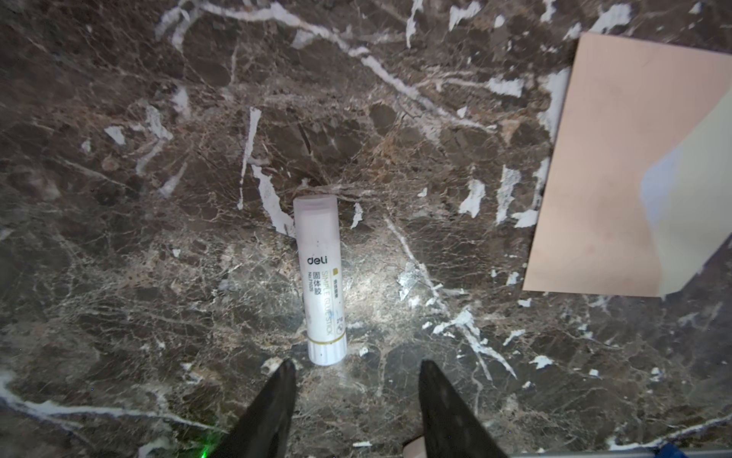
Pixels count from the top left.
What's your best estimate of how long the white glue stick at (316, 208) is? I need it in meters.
Best guess, 0.097 meters.
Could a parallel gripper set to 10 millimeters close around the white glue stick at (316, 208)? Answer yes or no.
no
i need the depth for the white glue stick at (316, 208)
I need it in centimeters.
Close to 13.8 centimeters.
